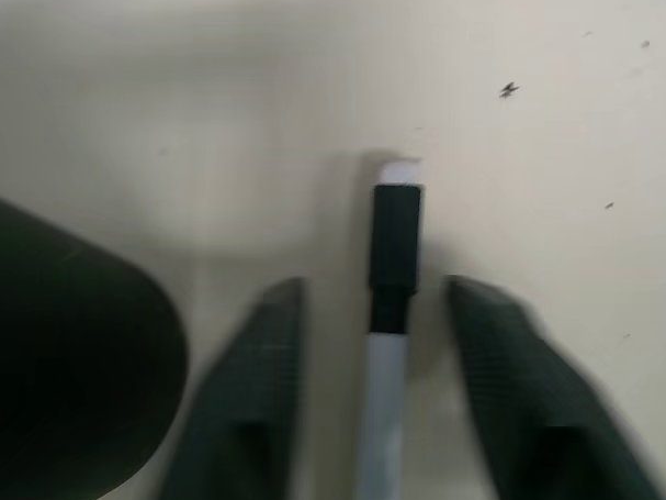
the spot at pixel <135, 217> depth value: 120 millimeters.
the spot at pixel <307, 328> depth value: 105 millimeters.
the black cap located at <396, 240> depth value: 98 millimeters.
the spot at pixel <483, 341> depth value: 83 millimeters.
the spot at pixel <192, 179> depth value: 119 millimeters.
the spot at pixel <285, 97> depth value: 120 millimeters.
